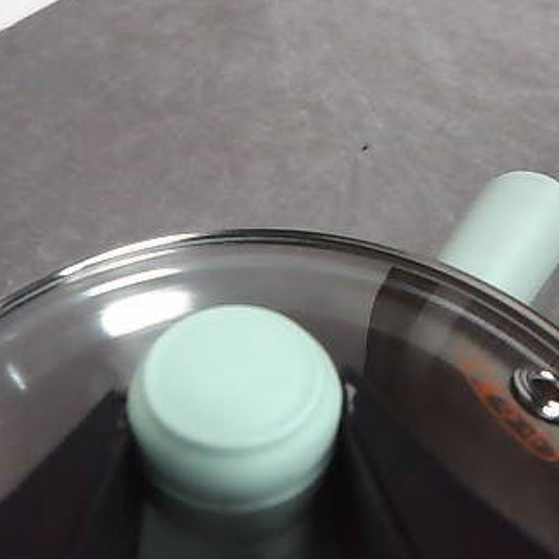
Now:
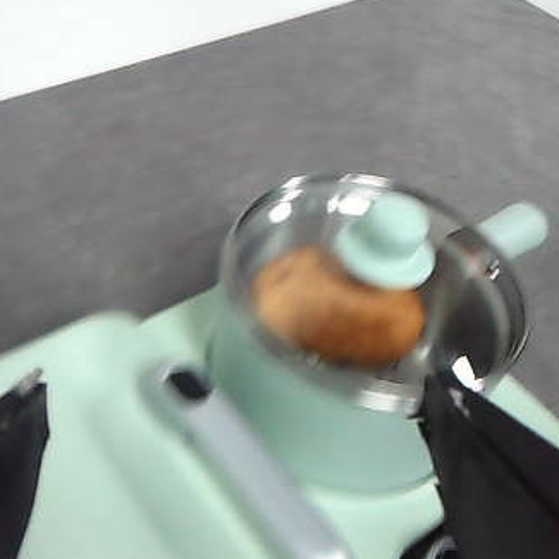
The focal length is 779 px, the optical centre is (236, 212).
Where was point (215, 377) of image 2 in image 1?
out of view
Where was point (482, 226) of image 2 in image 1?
[460, 242]
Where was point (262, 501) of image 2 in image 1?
out of view
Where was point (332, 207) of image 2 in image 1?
[131, 321]
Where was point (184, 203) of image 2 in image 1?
out of view
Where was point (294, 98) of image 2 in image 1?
[97, 102]
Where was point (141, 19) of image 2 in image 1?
out of view
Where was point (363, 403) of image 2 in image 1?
out of view
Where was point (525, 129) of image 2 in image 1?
[439, 47]
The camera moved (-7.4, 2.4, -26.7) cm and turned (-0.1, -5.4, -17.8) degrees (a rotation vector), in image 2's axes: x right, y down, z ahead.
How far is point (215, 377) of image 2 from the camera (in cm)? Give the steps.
Same point in image 1: out of view, so can't triangulate
Depth by eye ≈ 42.7 cm
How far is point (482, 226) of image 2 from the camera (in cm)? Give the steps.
Same point in image 1: (460, 242)
Lens distortion: small
Corrected for the turn = (460, 242) rotated by (0.1, 5.4, 17.8) degrees = (520, 322)
Disparity in y = 322 − 226 = 96 px
Pixels from centre = 322 − 212 = 110 px
Depth = (focal length × move down − pixels from centre × move ahead) ÷ disparity = (779 × 2.4 − 110 × (-26.7)) ÷ 96 = (1869.6 − (-2937)) ÷ 96 = 4806.6 ÷ 96 = 50.1 cm
